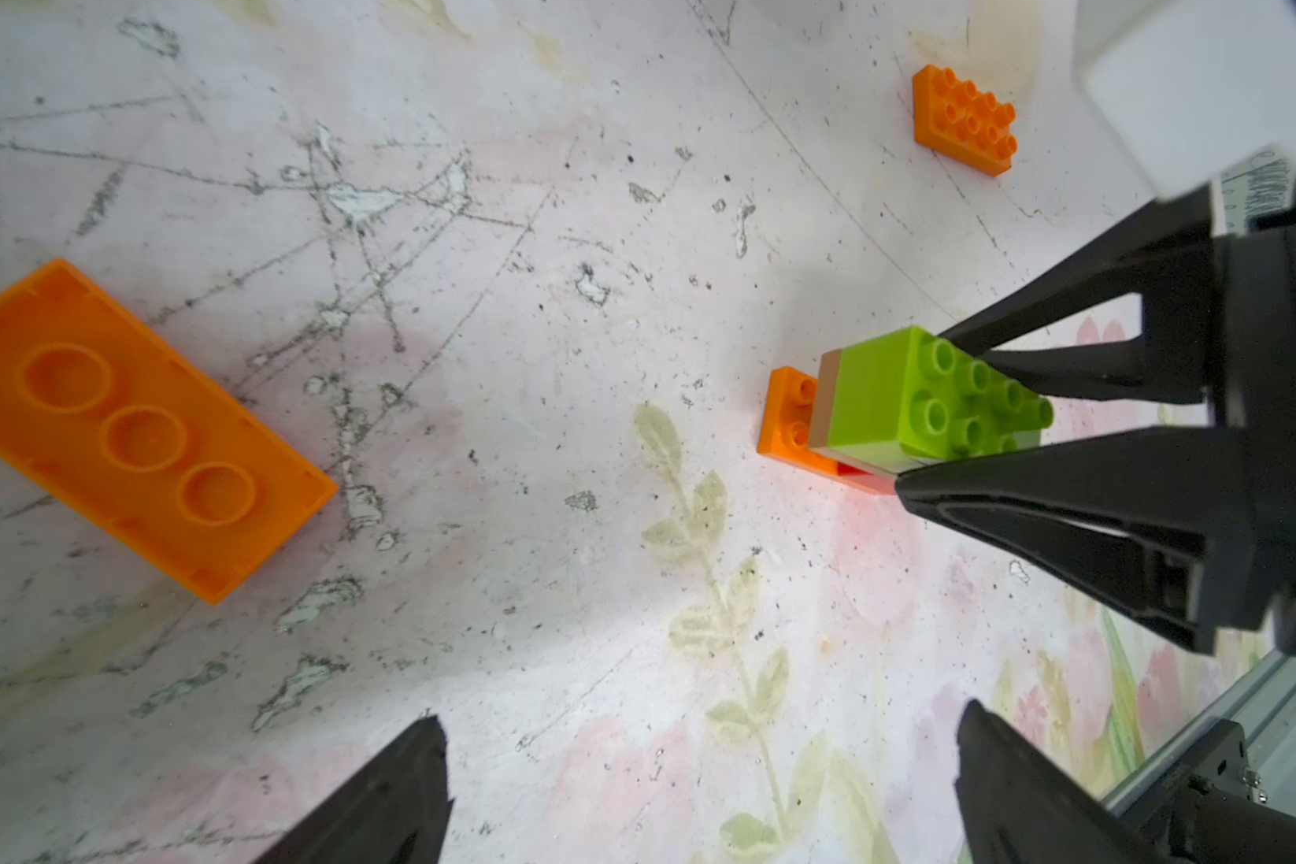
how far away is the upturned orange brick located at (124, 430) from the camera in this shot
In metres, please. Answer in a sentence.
Relative to the camera, the upturned orange brick located at (124, 430) sits at a depth of 0.107 m.
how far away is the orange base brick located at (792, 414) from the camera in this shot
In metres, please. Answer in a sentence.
Relative to the camera, the orange base brick located at (792, 414) sits at a depth of 0.197 m.
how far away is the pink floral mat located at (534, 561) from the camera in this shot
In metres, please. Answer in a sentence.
Relative to the camera, the pink floral mat located at (534, 561) sits at a depth of 0.157 m.
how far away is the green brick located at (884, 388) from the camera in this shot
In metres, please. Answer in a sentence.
Relative to the camera, the green brick located at (884, 388) sits at a depth of 0.150 m.
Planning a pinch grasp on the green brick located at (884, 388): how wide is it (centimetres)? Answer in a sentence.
The physical width of the green brick located at (884, 388) comes out to 3.6 cm.
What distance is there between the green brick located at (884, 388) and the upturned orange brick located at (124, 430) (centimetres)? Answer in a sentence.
The green brick located at (884, 388) and the upturned orange brick located at (124, 430) are 17.4 cm apart.
